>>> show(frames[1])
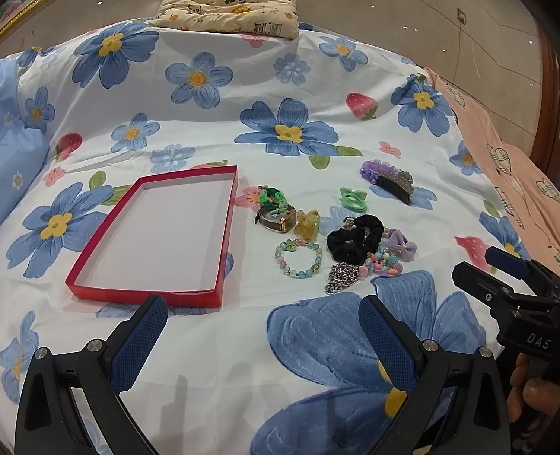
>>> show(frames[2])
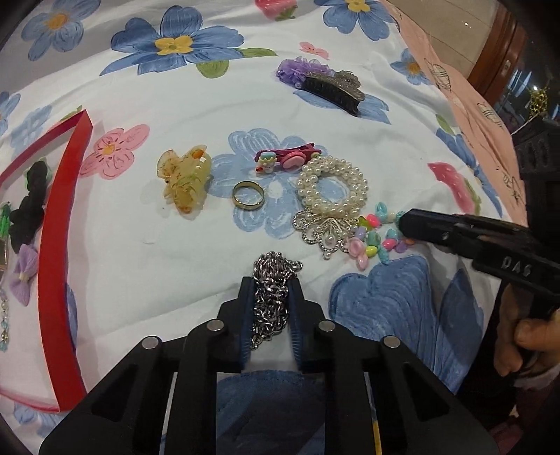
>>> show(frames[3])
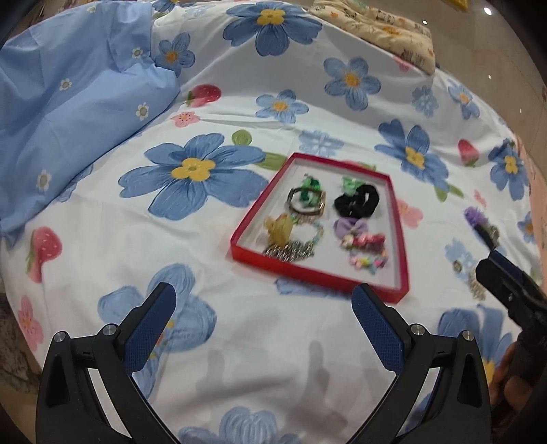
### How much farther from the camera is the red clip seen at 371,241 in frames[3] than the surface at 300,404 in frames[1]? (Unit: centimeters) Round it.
11 cm

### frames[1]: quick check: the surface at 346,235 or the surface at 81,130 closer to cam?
the surface at 346,235

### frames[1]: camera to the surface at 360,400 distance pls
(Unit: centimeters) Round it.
14 cm

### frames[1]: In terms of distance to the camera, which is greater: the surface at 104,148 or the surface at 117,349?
the surface at 104,148

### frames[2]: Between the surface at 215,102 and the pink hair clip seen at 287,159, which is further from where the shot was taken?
the surface at 215,102

